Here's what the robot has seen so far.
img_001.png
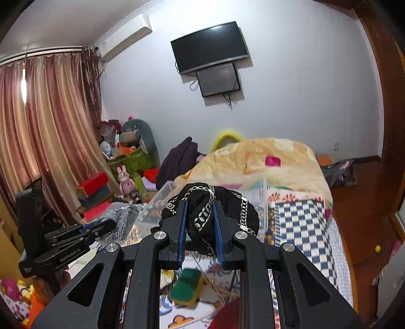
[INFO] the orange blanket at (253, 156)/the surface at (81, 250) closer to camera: The surface at (81, 250)
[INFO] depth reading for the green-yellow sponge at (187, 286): 18.5 cm
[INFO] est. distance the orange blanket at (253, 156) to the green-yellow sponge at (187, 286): 73.0 cm
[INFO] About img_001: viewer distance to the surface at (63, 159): 126.6 cm
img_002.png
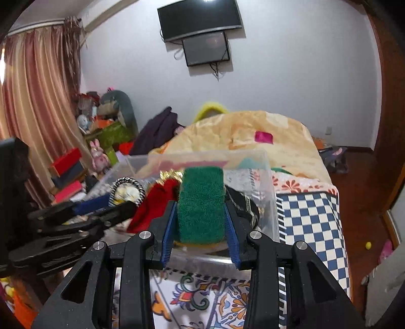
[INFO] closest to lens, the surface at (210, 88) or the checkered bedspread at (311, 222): The checkered bedspread at (311, 222)
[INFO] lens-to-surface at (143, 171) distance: 29.0 cm
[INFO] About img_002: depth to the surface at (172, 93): 145.9 cm
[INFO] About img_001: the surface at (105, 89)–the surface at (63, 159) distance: 121.8 cm
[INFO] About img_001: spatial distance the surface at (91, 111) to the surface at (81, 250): 228.5 cm
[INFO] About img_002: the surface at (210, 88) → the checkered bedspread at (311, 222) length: 144.8 cm
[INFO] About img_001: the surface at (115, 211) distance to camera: 21.7 cm
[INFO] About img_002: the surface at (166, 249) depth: 7.2 cm
